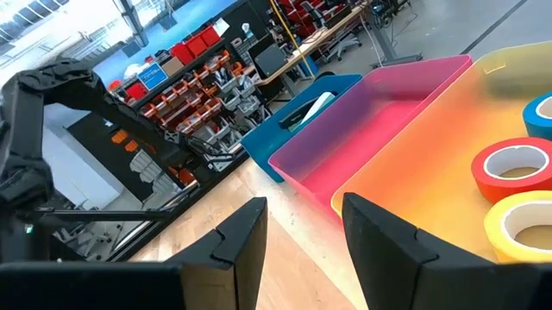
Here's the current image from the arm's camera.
What's the approach distance from the fingertips to the blue tape roll? Say it as you would aloud.
Answer:
Sixteen centimetres.
How far apart sideways are the gripper tips and the blue tape roll, and in what direction? Say it as you would aloud.
Answer:
Right by twenty-three centimetres.
